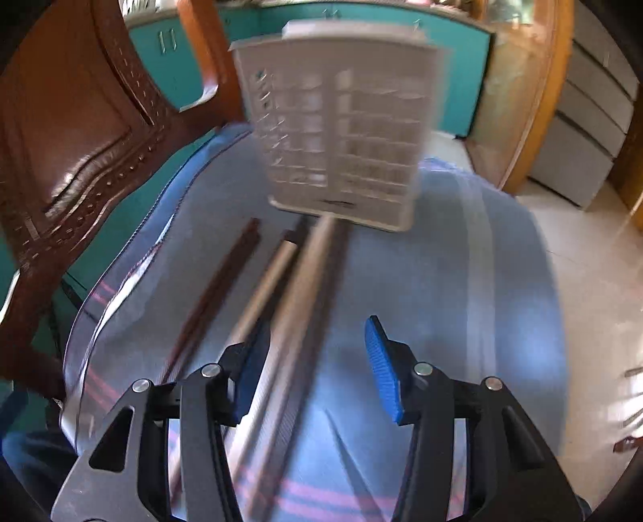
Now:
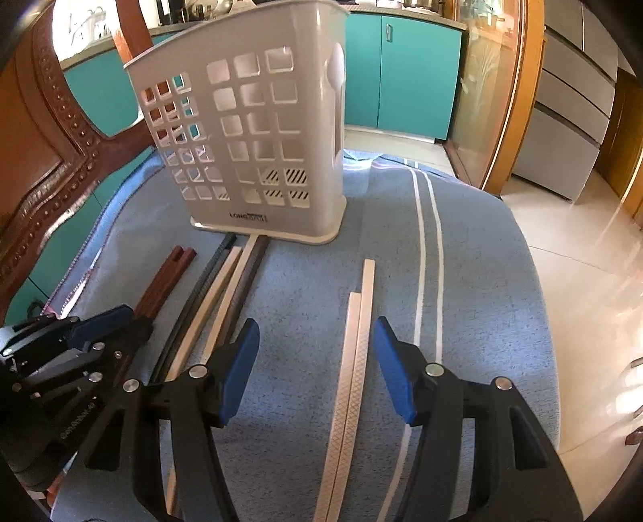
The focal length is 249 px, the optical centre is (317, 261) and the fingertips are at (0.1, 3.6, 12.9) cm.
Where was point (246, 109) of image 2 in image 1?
[368, 117]
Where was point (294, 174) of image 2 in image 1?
[395, 175]
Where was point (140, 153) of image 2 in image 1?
[209, 130]
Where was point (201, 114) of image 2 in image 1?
[321, 111]
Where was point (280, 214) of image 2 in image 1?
[369, 204]
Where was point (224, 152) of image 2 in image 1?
[334, 147]
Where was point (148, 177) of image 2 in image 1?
[215, 154]
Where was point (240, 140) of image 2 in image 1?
[354, 141]
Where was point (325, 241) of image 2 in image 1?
[401, 230]
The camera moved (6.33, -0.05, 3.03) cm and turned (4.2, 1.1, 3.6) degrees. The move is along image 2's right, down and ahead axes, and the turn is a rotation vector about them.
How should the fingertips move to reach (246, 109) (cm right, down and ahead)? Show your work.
In image 1: (368, 117)
Lens distortion: too large to triangulate
Depth ≈ 11.2 cm
Right of the camera ≈ -3.8 cm
Down from the camera ≈ -8.2 cm
Offset = (right, down, depth) - fingertips = (-3.8, -8.2, 11.2) - (0.1, 3.6, 12.9) = (-3.9, -11.8, -1.7) cm
Is that point where the fingertips would close? no
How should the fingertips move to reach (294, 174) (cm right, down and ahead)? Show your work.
In image 1: (395, 175)
Lens distortion: too large to triangulate
Depth ≈ 14.4 cm
Right of the camera ≈ -1.4 cm
Down from the camera ≈ -5.3 cm
Offset = (right, down, depth) - fingertips = (-1.4, -5.3, 14.4) - (0.1, 3.6, 12.9) = (-1.5, -8.9, 1.5) cm
Is that point where the fingertips would close? no
